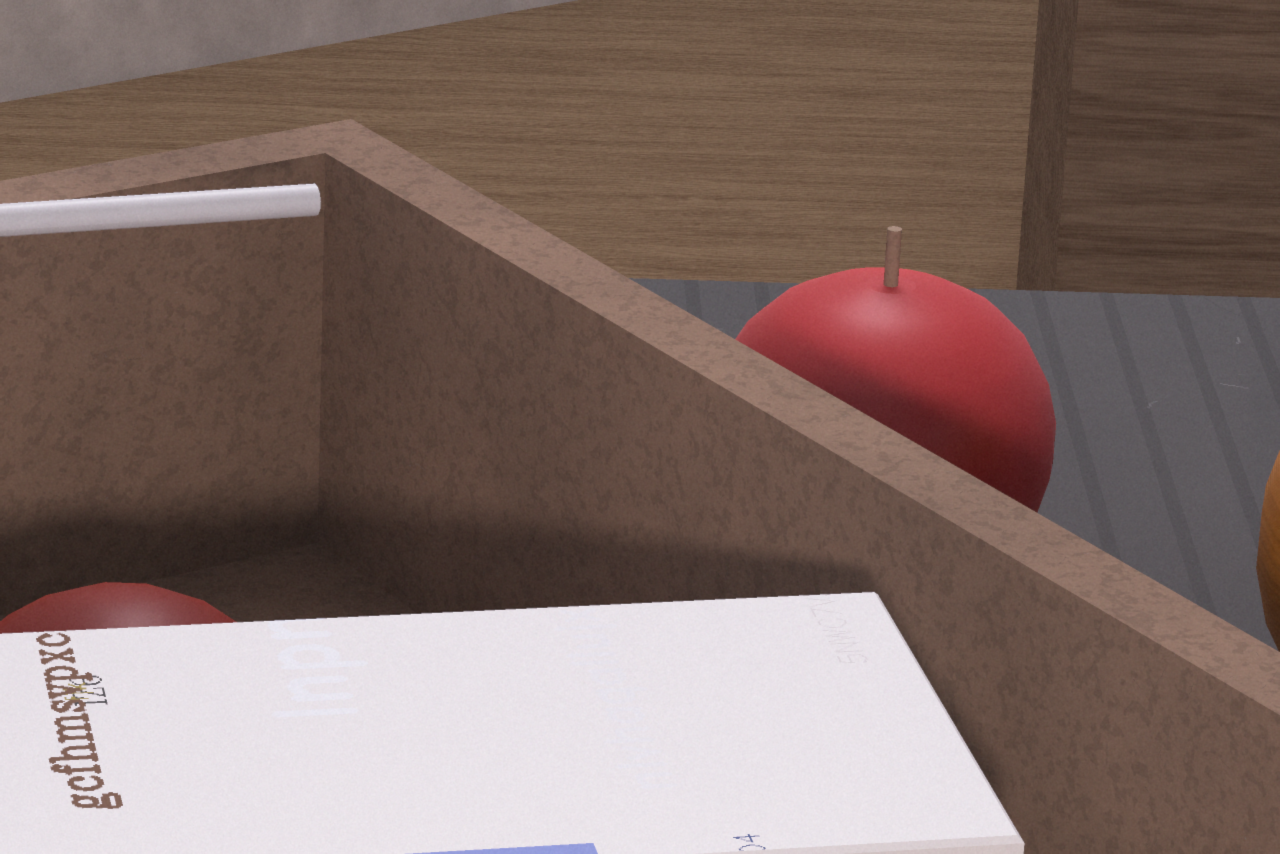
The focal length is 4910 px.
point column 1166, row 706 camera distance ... 66.3 centimeters
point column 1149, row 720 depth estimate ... 66.7 centimeters
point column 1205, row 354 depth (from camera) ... 96.3 centimeters
